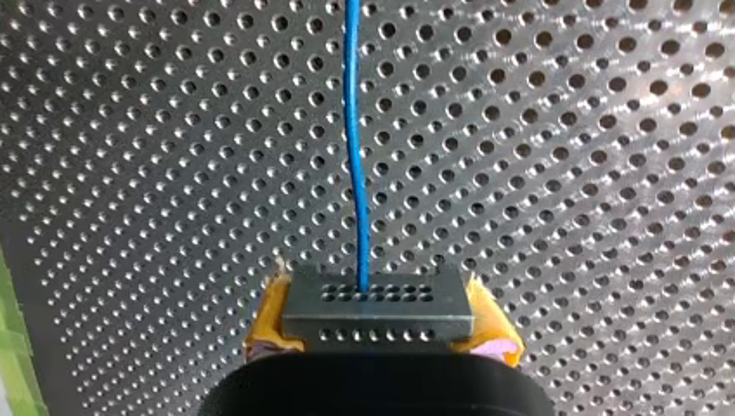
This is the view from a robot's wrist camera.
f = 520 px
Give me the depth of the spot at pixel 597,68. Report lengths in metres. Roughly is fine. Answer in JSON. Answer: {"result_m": 0.27}
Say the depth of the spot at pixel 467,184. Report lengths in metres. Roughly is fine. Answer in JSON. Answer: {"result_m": 0.31}
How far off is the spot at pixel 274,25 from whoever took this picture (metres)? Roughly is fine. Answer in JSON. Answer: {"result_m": 0.29}
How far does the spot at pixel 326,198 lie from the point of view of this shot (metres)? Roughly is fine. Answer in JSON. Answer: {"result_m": 0.33}
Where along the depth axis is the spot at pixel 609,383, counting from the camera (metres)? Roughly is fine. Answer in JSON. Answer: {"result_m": 0.36}
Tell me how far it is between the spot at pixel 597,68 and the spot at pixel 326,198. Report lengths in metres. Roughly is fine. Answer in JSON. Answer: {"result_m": 0.17}
